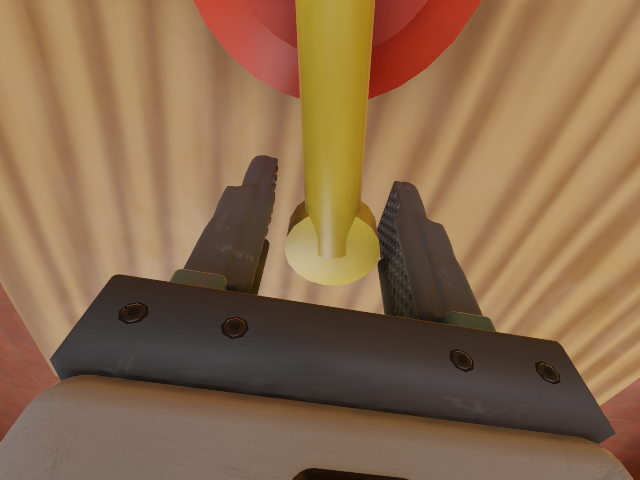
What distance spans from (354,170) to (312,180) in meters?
0.014

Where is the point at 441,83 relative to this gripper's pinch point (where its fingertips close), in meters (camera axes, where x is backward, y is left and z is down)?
(-0.025, -0.059, -0.062)

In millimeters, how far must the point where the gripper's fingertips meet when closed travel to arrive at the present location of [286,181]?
71

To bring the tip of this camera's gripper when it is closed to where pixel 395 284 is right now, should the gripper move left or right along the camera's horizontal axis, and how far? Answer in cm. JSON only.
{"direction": "right", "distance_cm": 2.2}

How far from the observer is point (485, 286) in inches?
10.43

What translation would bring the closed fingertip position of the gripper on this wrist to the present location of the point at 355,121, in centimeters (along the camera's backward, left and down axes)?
(5.6, -0.5, -1.4)

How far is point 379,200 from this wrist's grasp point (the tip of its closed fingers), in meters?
0.077

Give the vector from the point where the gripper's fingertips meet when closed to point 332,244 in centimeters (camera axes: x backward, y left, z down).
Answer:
(3.1, 0.0, 2.1)

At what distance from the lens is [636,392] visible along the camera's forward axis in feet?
6.016

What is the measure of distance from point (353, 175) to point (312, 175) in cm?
1.3

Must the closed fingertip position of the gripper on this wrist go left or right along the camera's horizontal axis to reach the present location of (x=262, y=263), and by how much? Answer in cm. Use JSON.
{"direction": "left", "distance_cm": 2.6}

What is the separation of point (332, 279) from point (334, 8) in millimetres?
90

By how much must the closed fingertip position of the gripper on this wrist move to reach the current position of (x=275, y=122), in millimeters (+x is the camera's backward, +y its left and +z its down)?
(-41, 30, -48)

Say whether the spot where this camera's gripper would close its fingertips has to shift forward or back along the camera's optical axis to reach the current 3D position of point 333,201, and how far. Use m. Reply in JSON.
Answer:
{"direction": "back", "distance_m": 0.042}

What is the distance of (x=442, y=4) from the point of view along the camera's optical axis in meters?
0.115

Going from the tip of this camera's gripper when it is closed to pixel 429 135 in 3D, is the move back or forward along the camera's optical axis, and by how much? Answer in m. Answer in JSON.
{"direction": "forward", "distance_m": 0.042}

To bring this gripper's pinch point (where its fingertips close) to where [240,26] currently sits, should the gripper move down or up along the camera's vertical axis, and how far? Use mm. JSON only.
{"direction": "up", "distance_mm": 57}

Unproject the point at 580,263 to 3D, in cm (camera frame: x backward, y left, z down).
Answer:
(-24.7, -19.1, 1.7)

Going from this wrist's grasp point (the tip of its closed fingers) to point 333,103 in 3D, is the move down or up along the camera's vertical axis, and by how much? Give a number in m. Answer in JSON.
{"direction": "up", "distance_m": 0.017}

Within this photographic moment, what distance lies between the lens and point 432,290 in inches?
3.71
